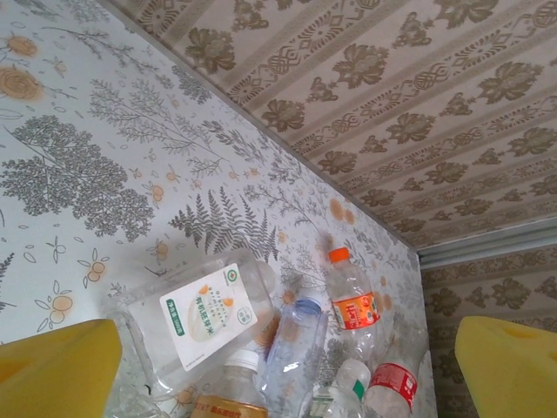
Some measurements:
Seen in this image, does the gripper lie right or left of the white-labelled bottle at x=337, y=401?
left
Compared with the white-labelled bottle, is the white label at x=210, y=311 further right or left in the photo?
left
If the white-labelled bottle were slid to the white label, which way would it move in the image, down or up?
up
